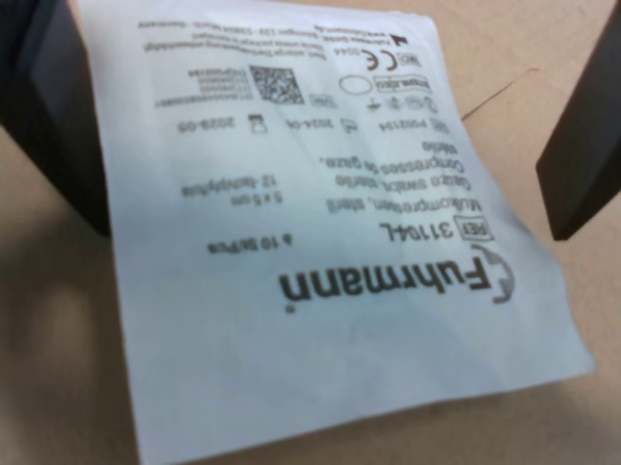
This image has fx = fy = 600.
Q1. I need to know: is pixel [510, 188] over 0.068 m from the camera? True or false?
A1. true

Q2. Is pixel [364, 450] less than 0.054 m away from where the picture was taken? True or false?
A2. false

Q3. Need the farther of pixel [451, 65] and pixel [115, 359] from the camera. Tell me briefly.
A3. Pixel [451, 65], I'd say.

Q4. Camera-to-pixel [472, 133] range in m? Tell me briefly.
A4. 0.153 m or so.

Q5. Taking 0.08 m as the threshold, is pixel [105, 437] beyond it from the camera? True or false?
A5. true

